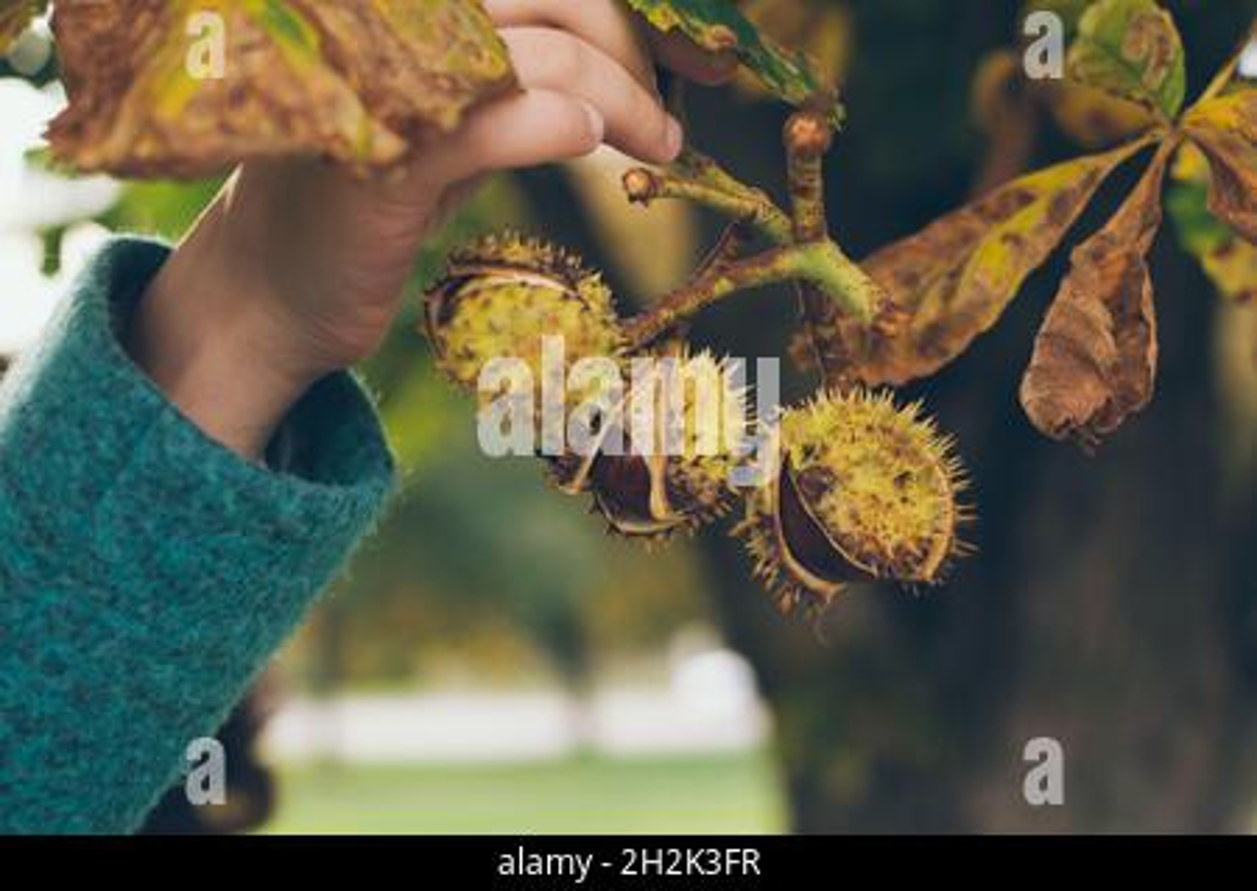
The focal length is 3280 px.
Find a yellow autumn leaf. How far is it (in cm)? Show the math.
Position in the image: (970, 269)
Opposite edges: (853, 372), (1143, 143)
Apparent span = sqrt((1143 - 853)^2 + (372 - 143)^2) = 370 px
Real span ≈ 8.6 cm
Distance = focal length * real span / apparent span = 3280 * 8.6 / 370 = 76.2 cm
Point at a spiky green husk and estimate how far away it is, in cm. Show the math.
Position in the image: (853, 501)
Opposite edges: (758, 568), (942, 437)
Apparent span = sqrt((942 - 758)^2 + (568 - 437)^2) = 226 px
Real span ≈ 5.0 cm
Distance = focal length * real span / apparent span = 3280 * 5.0 / 226 = 72.6 cm
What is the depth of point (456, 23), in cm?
64.1
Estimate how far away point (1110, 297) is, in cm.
71.5
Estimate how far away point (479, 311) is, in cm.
70.0
